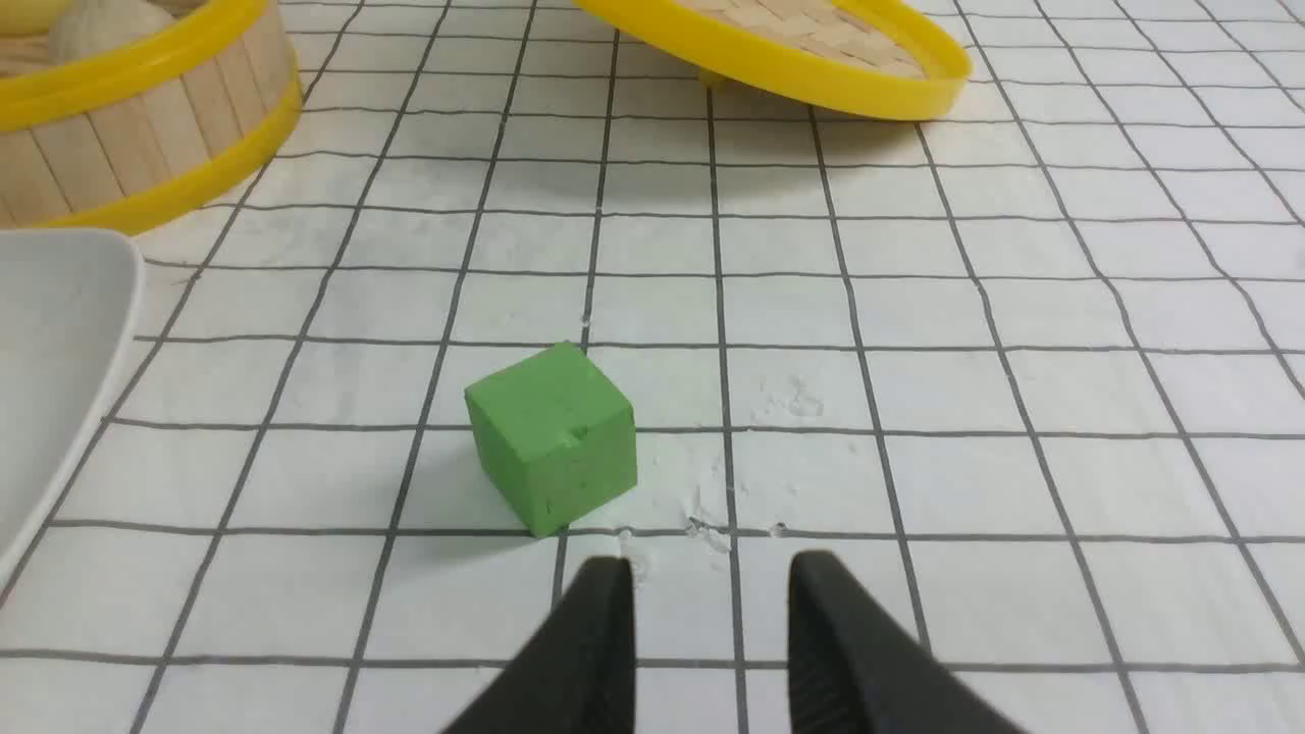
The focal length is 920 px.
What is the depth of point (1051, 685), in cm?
23.1
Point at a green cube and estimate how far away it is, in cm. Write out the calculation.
Position in the image: (552, 437)
Endpoints: (512, 365), (600, 506)
Size in pixels = √((600 - 512)² + (506 - 365)²) = 166 px
True size ≈ 4.7 cm
Depth = focal length · true size / size in pixels = 920 · 4.7 / 166 = 26.0 cm
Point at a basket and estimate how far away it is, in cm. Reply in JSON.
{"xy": [143, 122], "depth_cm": 34.5}
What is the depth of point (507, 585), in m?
0.250
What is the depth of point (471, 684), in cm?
22.9
